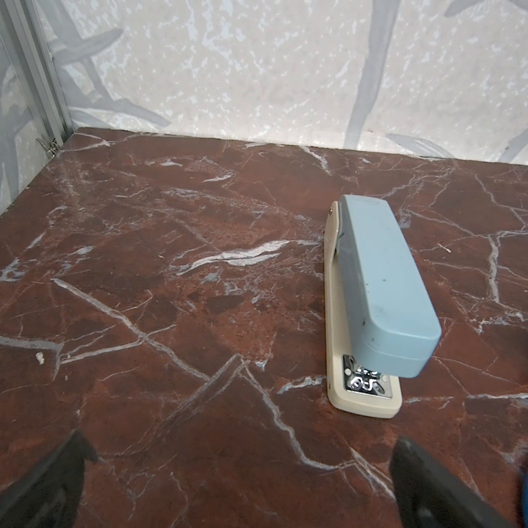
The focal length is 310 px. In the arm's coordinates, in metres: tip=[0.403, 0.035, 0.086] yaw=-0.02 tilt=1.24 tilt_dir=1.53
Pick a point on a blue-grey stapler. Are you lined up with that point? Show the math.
Blue-grey stapler: at (382, 323)
Going straight down, the gripper lands at: (227, 512)
Gap right in the image: about 0.068 m
Gap up in the image: about 0.054 m
Image right, in the arm's axes = (cos(yaw), sin(yaw)) = (cos(-0.02), sin(-0.02)) = (1.000, -0.020)
Image up, in the arm's axes = (-sin(yaw), cos(yaw)) = (0.020, 1.000)
Move = gap right * image right + gap up * image up = 0.068 * (1.000, -0.020) + 0.054 * (0.020, 1.000) = (0.069, 0.053) m
Target = tip + move = (0.403, 0.035) + (0.069, 0.053) = (0.472, 0.088) m
Distance to move = sqrt(0.069^2 + 0.053^2) = 0.087 m
Lined up (within 0.02 m)? 0.087 >= 0.02, so no
